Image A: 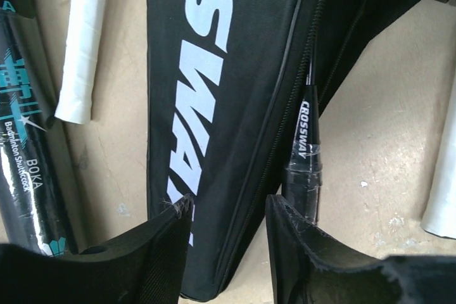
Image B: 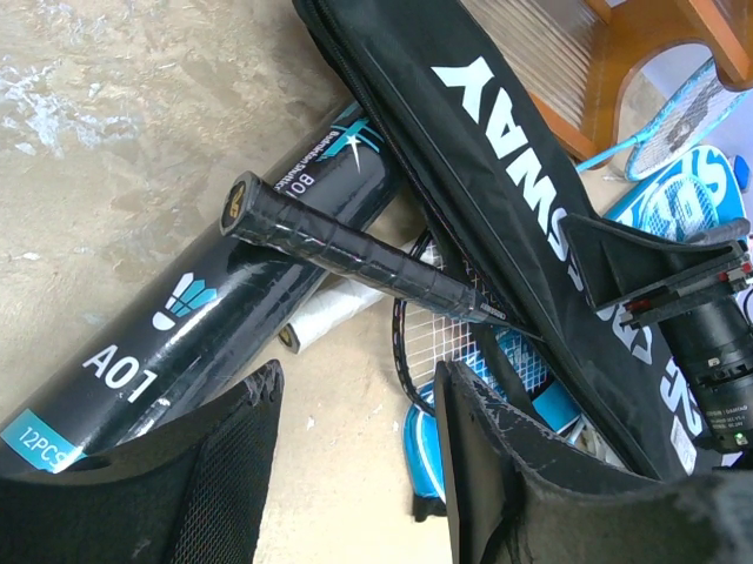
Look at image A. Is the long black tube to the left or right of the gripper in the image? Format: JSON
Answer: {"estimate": "left"}
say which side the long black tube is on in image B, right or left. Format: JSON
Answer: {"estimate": "left"}
